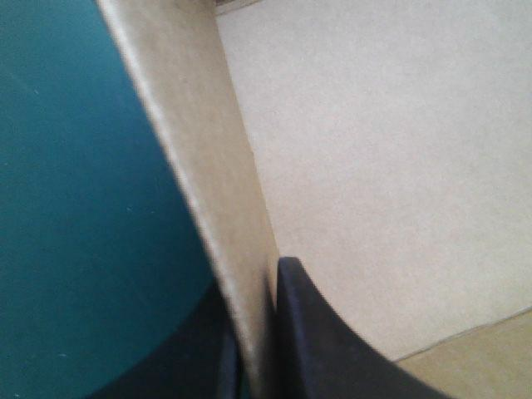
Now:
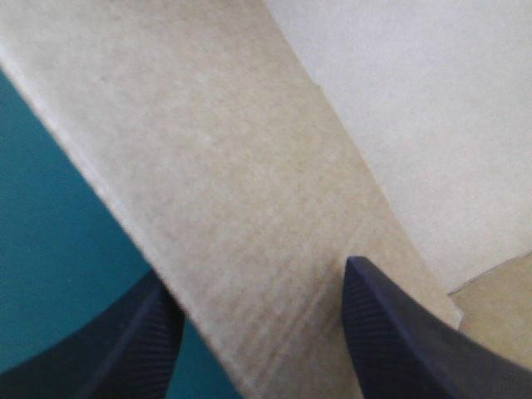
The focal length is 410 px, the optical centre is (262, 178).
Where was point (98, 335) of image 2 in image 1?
on the gripper
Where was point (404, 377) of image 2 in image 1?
on the gripper
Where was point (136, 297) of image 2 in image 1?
on the gripper
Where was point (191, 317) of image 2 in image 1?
moved
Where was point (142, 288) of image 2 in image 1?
on the gripper
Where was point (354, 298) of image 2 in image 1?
on the gripper
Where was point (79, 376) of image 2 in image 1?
on the gripper
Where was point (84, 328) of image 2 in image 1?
on the gripper
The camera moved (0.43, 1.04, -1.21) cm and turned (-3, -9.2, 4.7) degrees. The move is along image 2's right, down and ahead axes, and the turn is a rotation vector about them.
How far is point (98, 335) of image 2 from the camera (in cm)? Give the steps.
In image 1: it moves with the camera, so can't triangulate
Depth ≈ 7.7 cm
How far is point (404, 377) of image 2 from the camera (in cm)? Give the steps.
In image 1: it moves with the camera, so can't triangulate
Depth ≈ 7.5 cm
